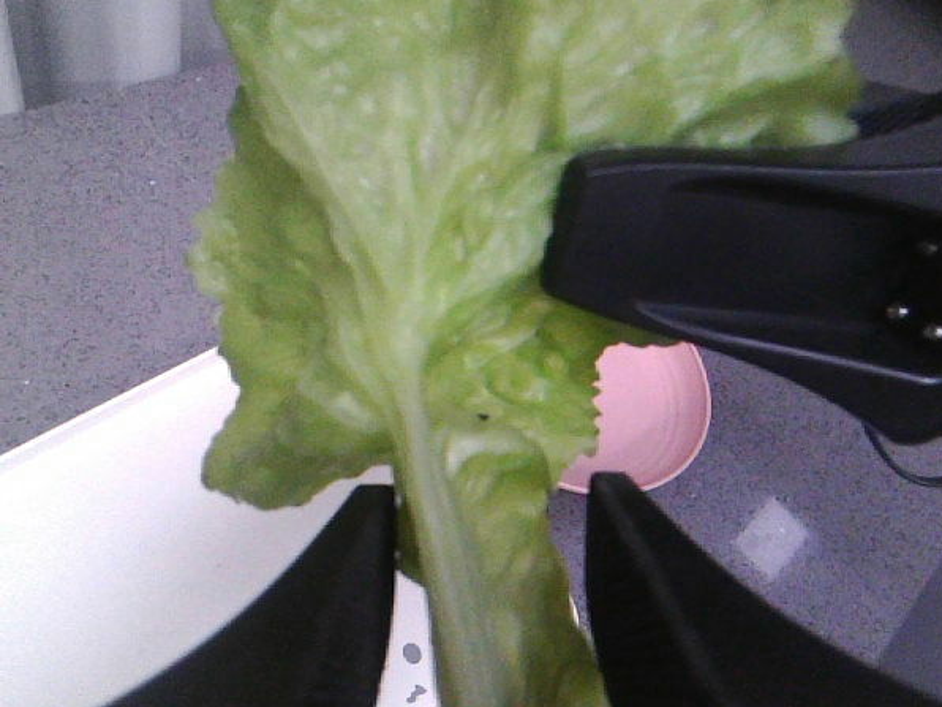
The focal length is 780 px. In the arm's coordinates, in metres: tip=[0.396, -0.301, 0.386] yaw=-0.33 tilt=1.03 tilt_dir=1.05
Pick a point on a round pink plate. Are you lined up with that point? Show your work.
Round pink plate: pixel (651, 402)
Spot straight below the gripper: (489, 531)
Error right in the image ≈ 0.226 m
Error up in the image ≈ 0.235 m
Image right, in the arm's axes = (cos(yaw), sin(yaw)) = (cos(-0.33), sin(-0.33)) = (0.946, -0.324)
Image up, in the arm's axes = (-sin(yaw), cos(yaw)) = (0.324, 0.946)
Move = error right * image right + error up * image up = 0.226 * (0.946, -0.324) + 0.235 * (0.324, 0.946) = (0.290, 0.149) m
Target = tip + move = (0.396, -0.301) + (0.290, 0.149) = (0.686, -0.152) m
Length of the move = sqrt(0.290^2 + 0.149^2) = 0.326 m
Lined up (within 0.02 m)? 0.326 >= 0.02, so no
